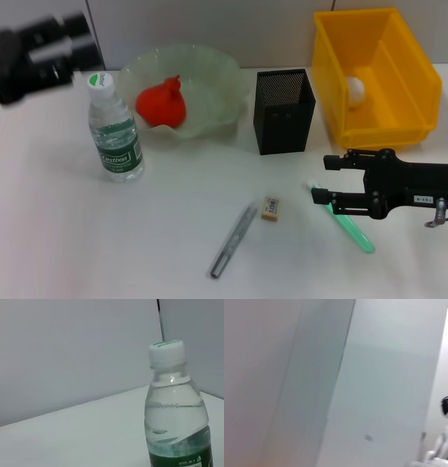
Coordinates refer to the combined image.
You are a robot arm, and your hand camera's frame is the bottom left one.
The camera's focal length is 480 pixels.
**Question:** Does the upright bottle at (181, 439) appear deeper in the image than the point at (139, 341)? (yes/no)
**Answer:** No

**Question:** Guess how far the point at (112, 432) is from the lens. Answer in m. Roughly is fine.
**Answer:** Roughly 0.74 m

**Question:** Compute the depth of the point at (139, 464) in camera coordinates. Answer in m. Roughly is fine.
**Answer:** Roughly 0.61 m

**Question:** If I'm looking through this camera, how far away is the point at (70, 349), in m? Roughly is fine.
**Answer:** Roughly 0.88 m

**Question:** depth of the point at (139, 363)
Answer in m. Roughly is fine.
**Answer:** Roughly 0.94 m

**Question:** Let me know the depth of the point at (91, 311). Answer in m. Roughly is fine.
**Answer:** Roughly 0.88 m

